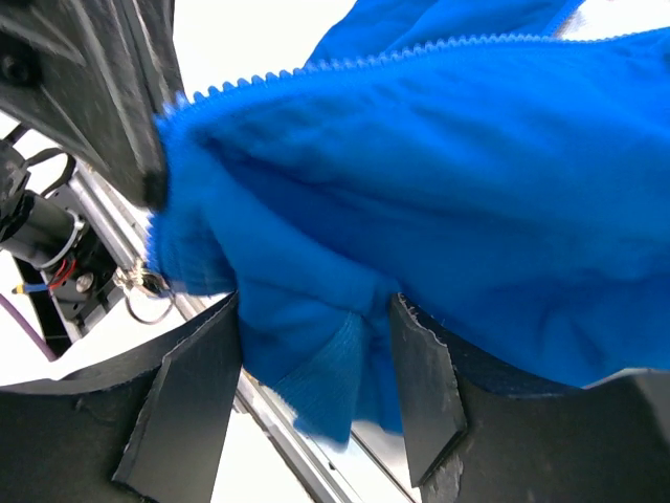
I'd like the distance from the camera to point (57, 82).
Options: 65 mm | 110 mm
=> 110 mm
If I drew a straight line from point (205, 79) to the metal rail near (304, 461), how long would it be?
Options: 749 mm | 433 mm
=> 433 mm
Estimate depth: the metal rail near (304, 461).
Options: 242 mm | 31 mm | 122 mm | 61 mm
=> 242 mm
Depth of point (334, 196) from the viewer?
Options: 107 mm | 304 mm | 180 mm
=> 107 mm
Estimate the extra distance from the camera to point (218, 74) compared with point (146, 432).
Options: 3720 mm | 1778 mm | 406 mm | 850 mm
=> 406 mm
Which would the camera see as farther away: point (176, 253) or point (67, 357)?
Options: point (176, 253) | point (67, 357)
=> point (67, 357)
is point (205, 79) further away than 200 mm from cam
Options: Yes | No
=> Yes
Estimate how far point (57, 82) lies from point (218, 74) in the physical scene.
Options: 808 mm | 407 mm | 3194 mm | 1607 mm
=> 407 mm
